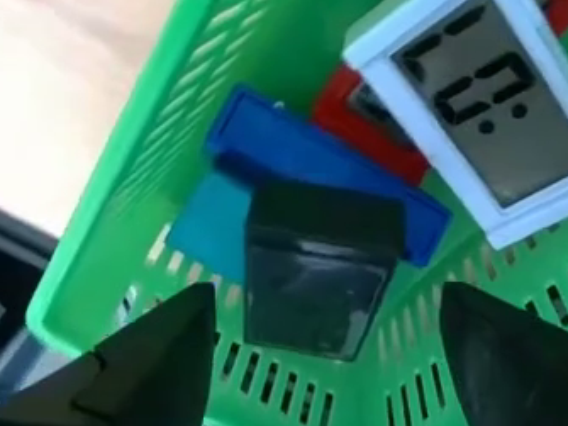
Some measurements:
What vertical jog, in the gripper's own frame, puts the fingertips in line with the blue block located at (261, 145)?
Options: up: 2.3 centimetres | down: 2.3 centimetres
up: 2.3 centimetres
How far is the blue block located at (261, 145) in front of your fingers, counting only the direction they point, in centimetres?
3.3 centimetres
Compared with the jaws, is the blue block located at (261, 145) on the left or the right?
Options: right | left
left
